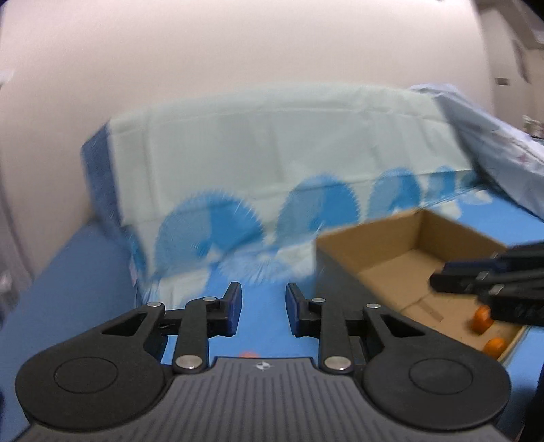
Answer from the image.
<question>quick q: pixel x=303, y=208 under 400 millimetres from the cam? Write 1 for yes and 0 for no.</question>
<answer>0</answer>
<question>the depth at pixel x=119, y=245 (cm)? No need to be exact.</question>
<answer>The depth is 49 centimetres.</answer>
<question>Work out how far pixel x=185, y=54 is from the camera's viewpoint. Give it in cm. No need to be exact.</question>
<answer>It's roughly 60 centimetres from the lens.</answer>
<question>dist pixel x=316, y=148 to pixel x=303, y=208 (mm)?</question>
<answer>Just about 164 millimetres.</answer>
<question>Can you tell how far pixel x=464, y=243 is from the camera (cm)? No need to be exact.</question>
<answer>Pixel x=464, y=243 sits about 38 centimetres away.</answer>
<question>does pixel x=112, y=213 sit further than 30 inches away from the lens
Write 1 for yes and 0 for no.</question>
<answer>0</answer>
